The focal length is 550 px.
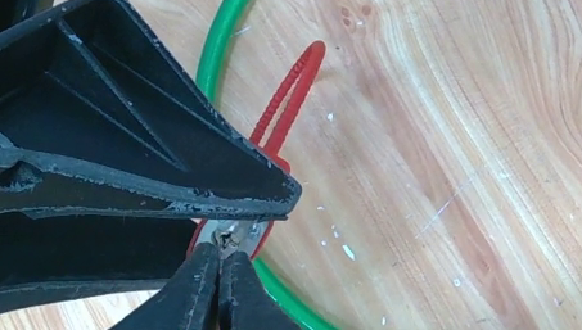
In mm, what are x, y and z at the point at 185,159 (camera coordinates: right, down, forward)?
(-28, -1, 145)

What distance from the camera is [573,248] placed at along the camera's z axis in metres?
0.269

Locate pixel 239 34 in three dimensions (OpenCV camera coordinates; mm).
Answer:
(-29, -71, 304)

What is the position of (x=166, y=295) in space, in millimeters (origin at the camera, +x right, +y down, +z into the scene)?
(-25, 26, 105)

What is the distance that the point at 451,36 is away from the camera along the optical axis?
28.7 cm

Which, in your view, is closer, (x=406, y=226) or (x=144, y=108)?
(x=144, y=108)

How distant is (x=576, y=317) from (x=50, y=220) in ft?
0.781

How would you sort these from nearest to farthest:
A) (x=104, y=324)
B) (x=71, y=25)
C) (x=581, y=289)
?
1. (x=71, y=25)
2. (x=581, y=289)
3. (x=104, y=324)

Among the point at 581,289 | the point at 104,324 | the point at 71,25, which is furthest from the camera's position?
the point at 104,324

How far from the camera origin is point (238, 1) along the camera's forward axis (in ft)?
0.978

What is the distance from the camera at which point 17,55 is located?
12.1 centimetres

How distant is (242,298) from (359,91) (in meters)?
0.204

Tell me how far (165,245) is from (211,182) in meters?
0.039

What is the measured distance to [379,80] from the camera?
11.43 inches

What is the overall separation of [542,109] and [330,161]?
0.104m

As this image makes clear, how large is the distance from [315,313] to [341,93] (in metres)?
0.114

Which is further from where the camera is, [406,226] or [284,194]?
[406,226]

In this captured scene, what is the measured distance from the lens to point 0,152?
0.102 m

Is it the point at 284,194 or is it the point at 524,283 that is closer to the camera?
the point at 284,194

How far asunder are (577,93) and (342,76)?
0.367 feet

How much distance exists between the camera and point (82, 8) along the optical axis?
0.456 ft

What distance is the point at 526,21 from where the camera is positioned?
0.283m

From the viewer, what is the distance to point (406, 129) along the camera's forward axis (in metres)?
0.286
